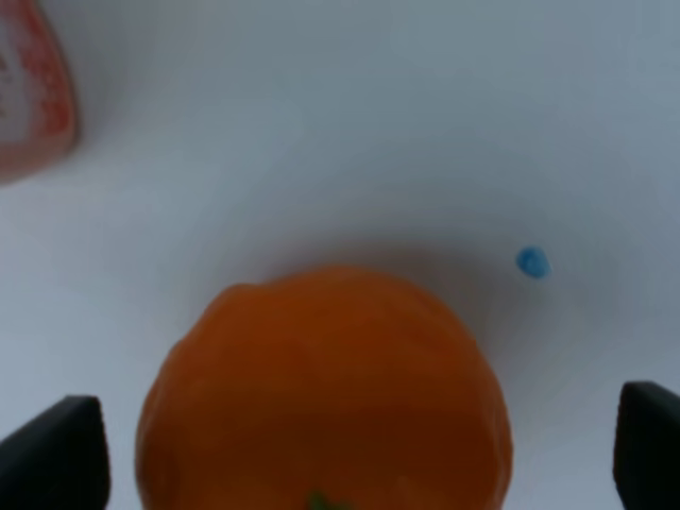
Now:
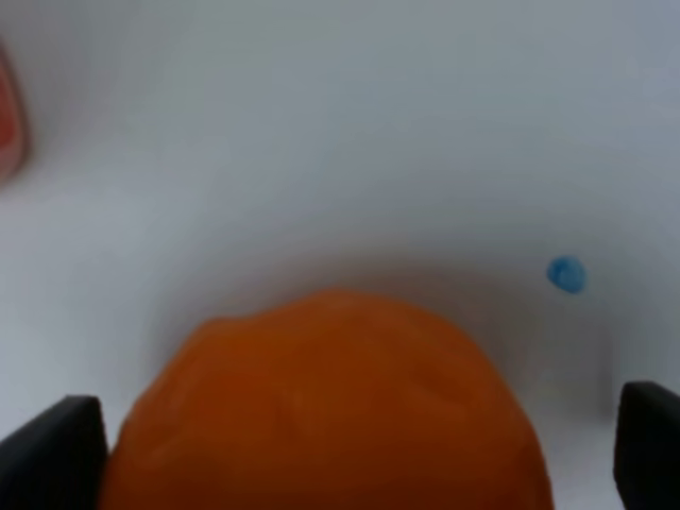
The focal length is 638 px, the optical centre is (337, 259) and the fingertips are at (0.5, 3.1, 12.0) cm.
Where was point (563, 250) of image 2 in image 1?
[531, 241]
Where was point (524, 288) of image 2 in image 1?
[496, 272]
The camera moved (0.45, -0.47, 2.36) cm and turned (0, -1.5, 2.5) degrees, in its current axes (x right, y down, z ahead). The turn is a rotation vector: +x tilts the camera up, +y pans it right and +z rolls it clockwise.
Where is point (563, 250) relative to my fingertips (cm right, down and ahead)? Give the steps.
In image 1: (531, 241)
Lens distortion: small
With the camera's turn undone = (531, 241) rotated by (0, 1.5, -2.5) degrees = (548, 232)
Parallax in y = 232 − 250 = -18 px
Pixels from centre = 232 − 259 = -27 px
Depth = (focal length × move down − pixels from centre × move ahead) / parallax = (638 × (-0.47) − (-27) × 2.36) / (-18) = (-299.86 − (-63.72)) / (-18) = -236.14 / (-18) = 13.1 cm
Right of the camera = (x − centre x) × depth / focal length = (563 − 337) × 13.1 / 638 = 4.6 cm
Down from the camera = (y − centre y) × depth / focal length = (250 − 259) × 13.1 / 638 = -0.2 cm
From the fingertips = (right, down, depth) − fingertips = (4.6, -0.2, 13.1) − (0.5, 3.1, 12.0) = (4.1, -3.3, 1.1) cm
Between the fingers? no
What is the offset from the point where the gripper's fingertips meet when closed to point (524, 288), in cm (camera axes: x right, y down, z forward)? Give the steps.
In image 1: (496, 272)
Lens distortion: small
With the camera's turn undone = (496, 272) rotated by (0, 1.5, -2.5) degrees = (514, 265)
Parallax in y = 265 − 288 = -23 px
Pixels from centre = 265 − 259 = 6 px
Depth = (focal length × move down − pixels from centre × move ahead) / parallax = (638 × (-0.47) − 6 × 2.36) / (-23) = (-299.86 − 14.16) / (-23) = -314.02 / (-23) = 13.7 cm
Right of the camera = (x − centre x) × depth / focal length = (524 − 337) × 13.7 / 638 = 4.0 cm
Down from the camera = (y − centre y) × depth / focal length = (288 − 259) × 13.7 / 638 = 0.6 cm
From the fingertips = (right, down, depth) − fingertips = (4.0, 0.6, 13.7) − (0.5, 3.1, 12.0) = (3.5, -2.5, 1.7) cm
Between the fingers? no
